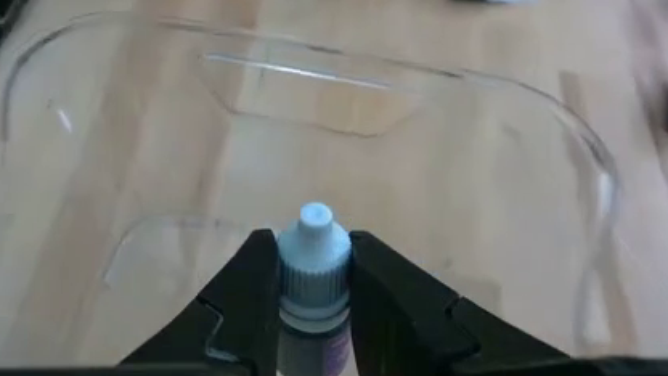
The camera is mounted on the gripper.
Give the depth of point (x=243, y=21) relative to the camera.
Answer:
Depth: 30.7 cm.
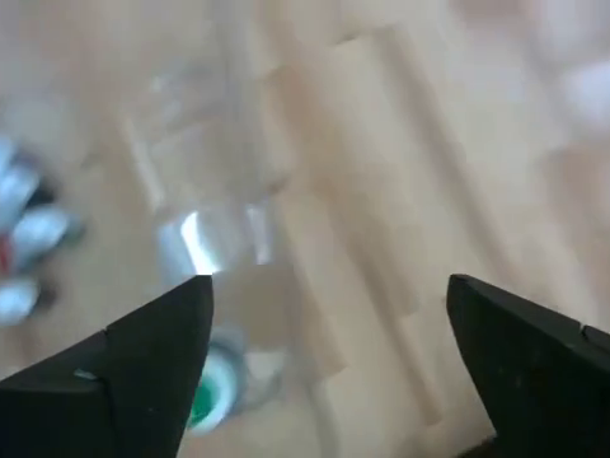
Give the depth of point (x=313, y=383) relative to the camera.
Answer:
Depth: 26.3 cm.
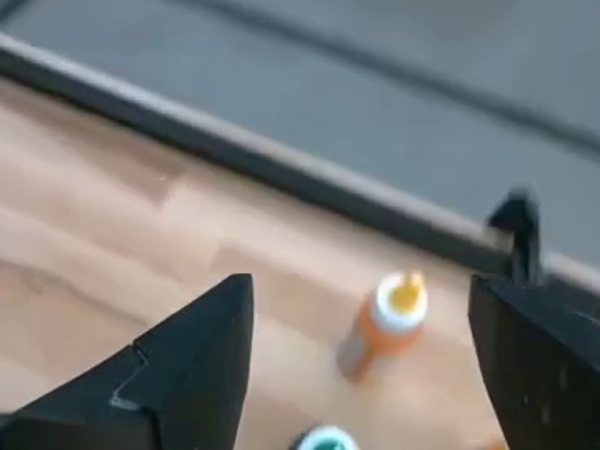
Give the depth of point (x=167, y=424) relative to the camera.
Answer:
Depth: 6.2 cm.
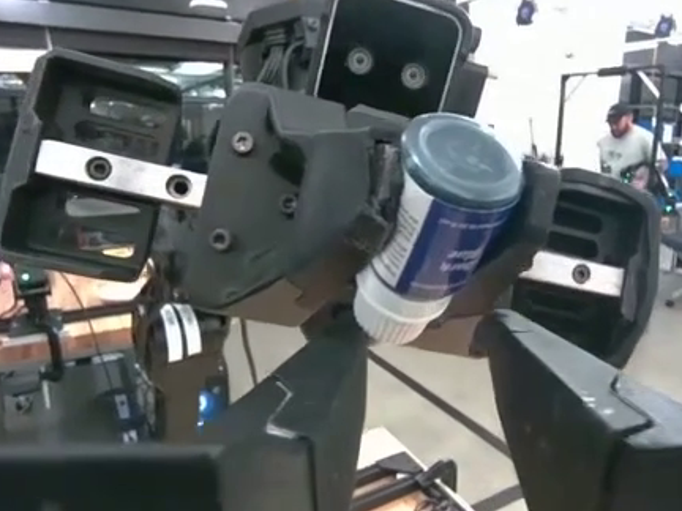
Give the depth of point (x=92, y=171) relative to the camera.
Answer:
Depth: 13.8 cm.
